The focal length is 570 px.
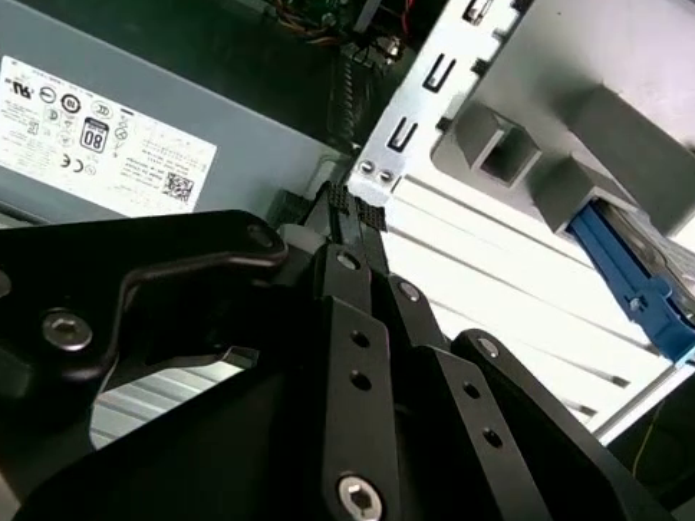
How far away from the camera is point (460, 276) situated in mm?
426

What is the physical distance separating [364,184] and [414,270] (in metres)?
0.235

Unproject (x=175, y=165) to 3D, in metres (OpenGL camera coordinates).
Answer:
(-0.063, 0.035, -0.206)

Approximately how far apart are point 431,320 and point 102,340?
2.80 inches

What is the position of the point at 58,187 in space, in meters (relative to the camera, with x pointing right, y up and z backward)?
(-0.111, 0.028, -0.210)

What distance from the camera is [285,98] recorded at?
22.2 centimetres

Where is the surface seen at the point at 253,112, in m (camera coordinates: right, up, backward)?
(-0.033, 0.052, -0.196)

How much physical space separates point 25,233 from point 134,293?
1.8 cm

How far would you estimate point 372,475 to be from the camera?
6.8 cm

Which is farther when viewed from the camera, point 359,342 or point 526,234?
point 526,234

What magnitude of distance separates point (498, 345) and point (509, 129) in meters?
0.253

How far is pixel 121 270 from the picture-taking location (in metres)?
0.083

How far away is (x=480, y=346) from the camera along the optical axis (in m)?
0.120

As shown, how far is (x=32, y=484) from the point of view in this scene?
61 mm

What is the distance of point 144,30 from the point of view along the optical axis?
0.208m

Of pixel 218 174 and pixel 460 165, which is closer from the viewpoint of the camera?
pixel 218 174

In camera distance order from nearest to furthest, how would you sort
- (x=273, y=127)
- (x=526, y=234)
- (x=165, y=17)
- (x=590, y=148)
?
(x=273, y=127) → (x=165, y=17) → (x=590, y=148) → (x=526, y=234)

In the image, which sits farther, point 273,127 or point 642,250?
point 642,250

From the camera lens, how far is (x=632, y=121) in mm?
304

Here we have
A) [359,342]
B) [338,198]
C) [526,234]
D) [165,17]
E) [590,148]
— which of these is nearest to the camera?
[359,342]

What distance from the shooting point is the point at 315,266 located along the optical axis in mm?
121

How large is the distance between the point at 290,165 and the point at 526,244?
254 millimetres

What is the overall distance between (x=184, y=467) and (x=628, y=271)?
0.281m
